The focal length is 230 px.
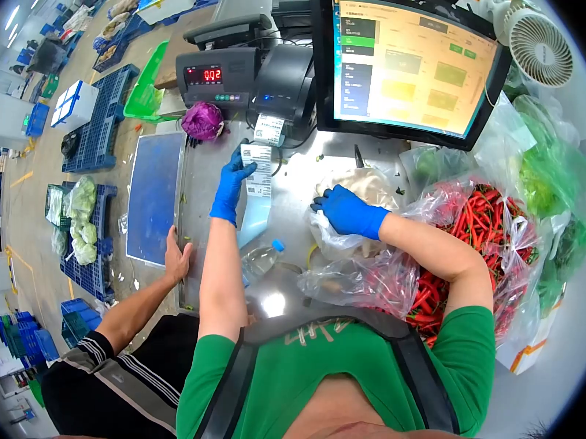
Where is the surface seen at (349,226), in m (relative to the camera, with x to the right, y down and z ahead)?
(0.104, 0.012, 0.404)

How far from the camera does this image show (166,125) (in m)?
0.994

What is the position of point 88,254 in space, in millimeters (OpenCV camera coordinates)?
(-1829, 328, 1386)

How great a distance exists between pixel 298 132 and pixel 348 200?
21.4cm

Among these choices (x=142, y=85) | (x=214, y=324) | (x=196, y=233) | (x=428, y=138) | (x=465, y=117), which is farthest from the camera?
(x=142, y=85)

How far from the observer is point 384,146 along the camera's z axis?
542 millimetres

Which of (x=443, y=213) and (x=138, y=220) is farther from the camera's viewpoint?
(x=138, y=220)

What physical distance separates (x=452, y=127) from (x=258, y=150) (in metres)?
0.451

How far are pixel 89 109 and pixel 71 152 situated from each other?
0.632 metres

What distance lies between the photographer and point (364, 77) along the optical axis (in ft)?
1.150

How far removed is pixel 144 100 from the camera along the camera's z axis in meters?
1.384

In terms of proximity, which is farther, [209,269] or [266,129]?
[266,129]

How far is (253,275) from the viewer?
22.63 inches

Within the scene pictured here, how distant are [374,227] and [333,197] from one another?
11.4cm

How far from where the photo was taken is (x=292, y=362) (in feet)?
0.782

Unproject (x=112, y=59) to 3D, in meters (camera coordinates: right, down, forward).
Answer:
(-2.206, -2.022, 1.552)

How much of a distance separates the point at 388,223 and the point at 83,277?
8.480ft

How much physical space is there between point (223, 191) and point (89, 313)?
2.918 m

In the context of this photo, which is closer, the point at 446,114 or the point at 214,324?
the point at 214,324

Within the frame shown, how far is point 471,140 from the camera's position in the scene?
40.5 cm

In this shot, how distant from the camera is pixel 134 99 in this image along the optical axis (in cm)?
127.1

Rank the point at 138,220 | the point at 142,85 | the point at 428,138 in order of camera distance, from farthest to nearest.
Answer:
1. the point at 142,85
2. the point at 138,220
3. the point at 428,138

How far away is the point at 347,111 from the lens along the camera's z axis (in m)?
0.427
